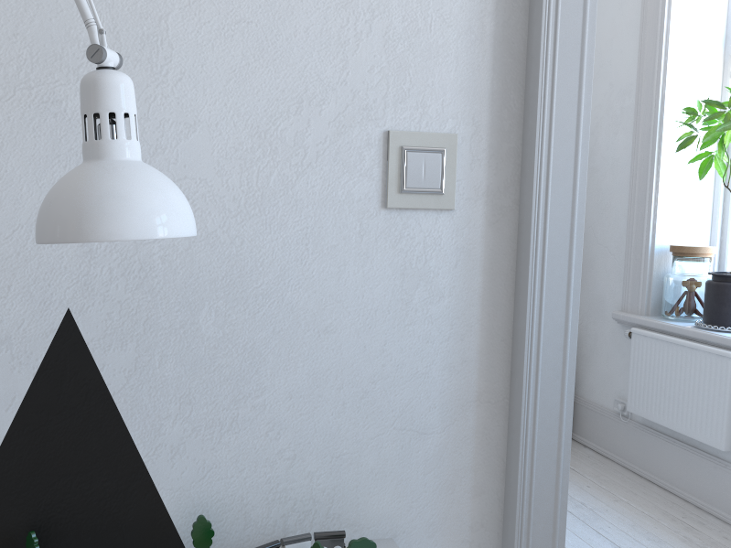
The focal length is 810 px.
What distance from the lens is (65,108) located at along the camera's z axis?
1226mm

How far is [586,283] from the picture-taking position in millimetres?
4360

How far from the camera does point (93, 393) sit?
1.27 m

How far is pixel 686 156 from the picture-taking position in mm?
3829

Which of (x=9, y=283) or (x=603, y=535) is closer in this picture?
(x=9, y=283)

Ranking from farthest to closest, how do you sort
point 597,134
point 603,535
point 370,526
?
point 597,134 → point 603,535 → point 370,526

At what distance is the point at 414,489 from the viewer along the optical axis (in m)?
1.43

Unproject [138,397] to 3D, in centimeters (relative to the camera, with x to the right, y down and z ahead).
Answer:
(-37, 20, 129)

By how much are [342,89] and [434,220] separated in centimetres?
27

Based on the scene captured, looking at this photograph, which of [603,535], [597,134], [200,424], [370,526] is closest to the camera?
[200,424]

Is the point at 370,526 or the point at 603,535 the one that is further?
the point at 603,535

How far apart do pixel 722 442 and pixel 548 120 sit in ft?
7.68

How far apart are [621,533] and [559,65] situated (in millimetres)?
2276

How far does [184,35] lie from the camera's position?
1265mm

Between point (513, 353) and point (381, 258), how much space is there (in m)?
0.30

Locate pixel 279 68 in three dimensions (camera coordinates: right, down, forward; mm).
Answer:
(-138, -330, 1307)

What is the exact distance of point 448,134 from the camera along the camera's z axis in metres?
1.39

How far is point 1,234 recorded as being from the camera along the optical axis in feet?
3.98

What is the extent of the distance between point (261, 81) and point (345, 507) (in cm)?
73

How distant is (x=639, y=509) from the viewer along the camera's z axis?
3381 millimetres

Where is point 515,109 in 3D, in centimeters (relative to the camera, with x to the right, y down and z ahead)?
(26, -28, 142)

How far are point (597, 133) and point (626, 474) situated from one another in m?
1.73

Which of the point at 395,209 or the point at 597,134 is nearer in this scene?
the point at 395,209
